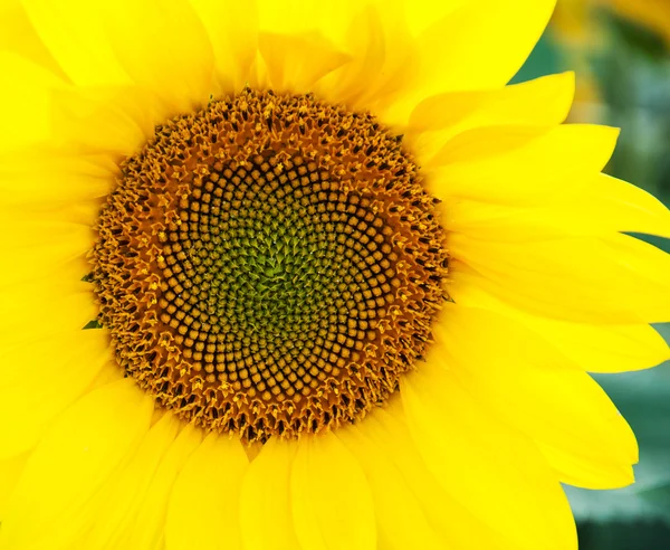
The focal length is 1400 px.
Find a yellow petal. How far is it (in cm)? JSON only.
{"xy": [532, 386], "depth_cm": 39.9}
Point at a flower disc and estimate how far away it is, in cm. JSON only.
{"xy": [270, 265], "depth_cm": 41.4}
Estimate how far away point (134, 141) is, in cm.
39.5
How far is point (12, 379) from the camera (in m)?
0.39
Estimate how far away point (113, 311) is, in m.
0.41
